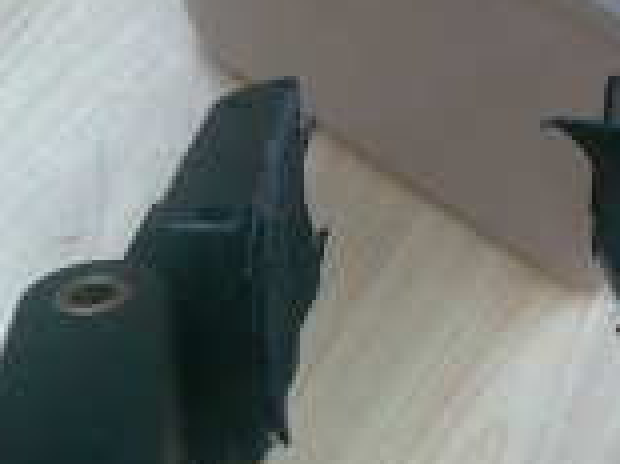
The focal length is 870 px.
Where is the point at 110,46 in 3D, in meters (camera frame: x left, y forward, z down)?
(0.057, 0.255, -0.054)

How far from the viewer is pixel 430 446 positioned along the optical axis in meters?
0.222

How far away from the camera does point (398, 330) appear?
0.230 meters

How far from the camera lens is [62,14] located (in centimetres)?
25.8

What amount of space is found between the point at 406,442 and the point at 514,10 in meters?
0.127

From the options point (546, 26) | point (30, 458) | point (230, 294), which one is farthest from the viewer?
point (546, 26)

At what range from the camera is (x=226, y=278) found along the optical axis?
0.272ft

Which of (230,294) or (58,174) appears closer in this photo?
(230,294)

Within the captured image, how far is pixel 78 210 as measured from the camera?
24.2 centimetres

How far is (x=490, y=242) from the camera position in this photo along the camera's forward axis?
0.236 m

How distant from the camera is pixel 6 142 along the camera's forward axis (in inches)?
9.75

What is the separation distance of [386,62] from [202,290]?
10.7 cm

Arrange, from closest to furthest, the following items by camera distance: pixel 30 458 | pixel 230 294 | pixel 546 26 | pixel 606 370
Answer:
pixel 30 458 < pixel 230 294 < pixel 546 26 < pixel 606 370

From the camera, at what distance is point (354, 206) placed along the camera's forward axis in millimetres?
240

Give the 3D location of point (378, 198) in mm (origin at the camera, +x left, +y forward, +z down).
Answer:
(-19, 240, -10)

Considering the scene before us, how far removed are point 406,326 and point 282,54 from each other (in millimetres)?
78

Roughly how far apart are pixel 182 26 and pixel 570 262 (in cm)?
13.0

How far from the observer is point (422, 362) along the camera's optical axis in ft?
0.747

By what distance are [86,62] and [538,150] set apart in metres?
0.141

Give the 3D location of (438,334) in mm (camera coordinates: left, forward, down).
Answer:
(-34, 230, 27)

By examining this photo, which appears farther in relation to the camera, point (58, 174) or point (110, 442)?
point (58, 174)

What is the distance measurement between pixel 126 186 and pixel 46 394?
180mm
